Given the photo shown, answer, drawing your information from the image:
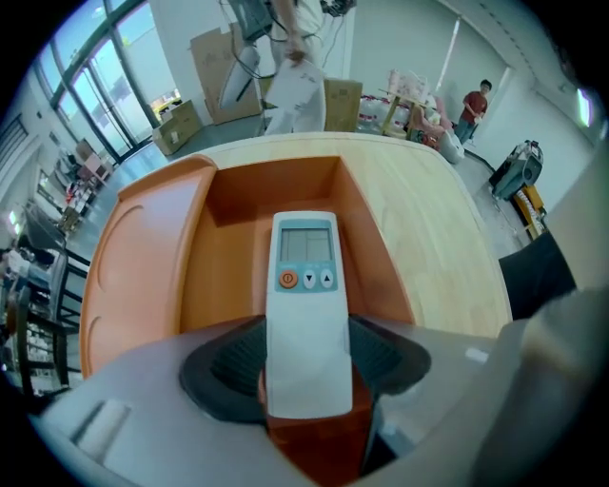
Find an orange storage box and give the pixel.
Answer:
[181, 277]

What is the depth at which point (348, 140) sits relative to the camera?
0.240m

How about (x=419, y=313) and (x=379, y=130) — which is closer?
(x=419, y=313)

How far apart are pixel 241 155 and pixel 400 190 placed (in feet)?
0.882

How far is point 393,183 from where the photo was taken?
189 millimetres

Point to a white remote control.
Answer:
(305, 305)

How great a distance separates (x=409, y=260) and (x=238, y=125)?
2.143 m

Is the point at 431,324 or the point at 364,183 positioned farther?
the point at 364,183

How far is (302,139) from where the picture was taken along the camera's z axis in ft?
0.783

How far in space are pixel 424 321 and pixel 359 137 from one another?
1.080 feet

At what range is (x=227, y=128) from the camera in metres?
1.342

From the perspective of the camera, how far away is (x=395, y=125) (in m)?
1.359

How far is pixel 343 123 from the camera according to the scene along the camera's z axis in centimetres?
156.6

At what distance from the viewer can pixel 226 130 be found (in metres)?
1.316

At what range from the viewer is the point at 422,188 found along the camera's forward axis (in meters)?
0.188

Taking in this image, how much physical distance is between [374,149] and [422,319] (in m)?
0.281

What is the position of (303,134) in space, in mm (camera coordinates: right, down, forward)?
(-7, -222, 247)

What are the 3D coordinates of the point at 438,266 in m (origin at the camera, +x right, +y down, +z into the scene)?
(0.155, 0.026, 0.134)

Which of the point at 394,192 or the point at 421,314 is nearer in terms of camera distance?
the point at 421,314
